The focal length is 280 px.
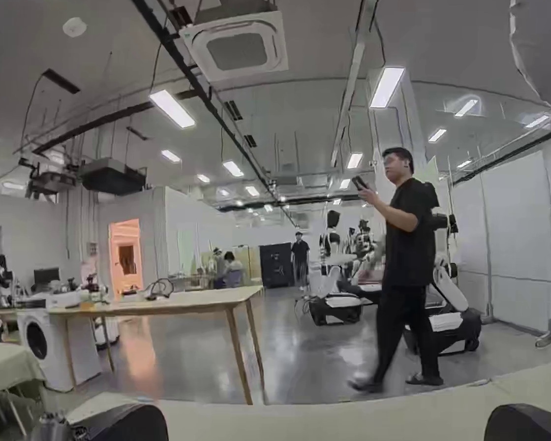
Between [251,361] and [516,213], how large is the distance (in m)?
3.11

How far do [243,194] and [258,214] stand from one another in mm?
790

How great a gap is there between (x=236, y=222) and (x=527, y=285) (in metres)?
8.07

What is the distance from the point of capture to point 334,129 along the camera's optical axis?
27.262 ft

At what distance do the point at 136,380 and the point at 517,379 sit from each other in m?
2.83

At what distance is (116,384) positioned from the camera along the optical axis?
79.82 inches

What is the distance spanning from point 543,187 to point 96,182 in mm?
8001

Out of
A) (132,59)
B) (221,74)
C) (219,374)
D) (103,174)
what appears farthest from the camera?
(103,174)

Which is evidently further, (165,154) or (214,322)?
(165,154)

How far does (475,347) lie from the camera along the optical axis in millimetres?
1805

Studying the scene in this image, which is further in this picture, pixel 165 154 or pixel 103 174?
pixel 165 154

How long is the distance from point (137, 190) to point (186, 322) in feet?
13.36

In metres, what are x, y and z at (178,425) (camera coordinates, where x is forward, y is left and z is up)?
(0.714, 0.351, -0.638)

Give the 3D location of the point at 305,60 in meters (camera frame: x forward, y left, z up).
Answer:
(5.549, -0.507, 3.521)

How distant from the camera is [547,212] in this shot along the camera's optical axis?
166.9 cm

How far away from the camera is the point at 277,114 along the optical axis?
7633 mm

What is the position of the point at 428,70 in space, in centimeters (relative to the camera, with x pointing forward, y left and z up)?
(541.2, -334.2, 372.5)

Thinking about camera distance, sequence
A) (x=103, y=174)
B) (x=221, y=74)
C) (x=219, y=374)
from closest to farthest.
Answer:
(x=219, y=374) < (x=221, y=74) < (x=103, y=174)

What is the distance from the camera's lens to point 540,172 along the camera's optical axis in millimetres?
1738

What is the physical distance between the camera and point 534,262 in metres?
1.83

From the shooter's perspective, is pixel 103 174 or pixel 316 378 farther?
pixel 103 174

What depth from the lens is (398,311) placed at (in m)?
1.56

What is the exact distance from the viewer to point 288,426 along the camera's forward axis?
67.6 centimetres
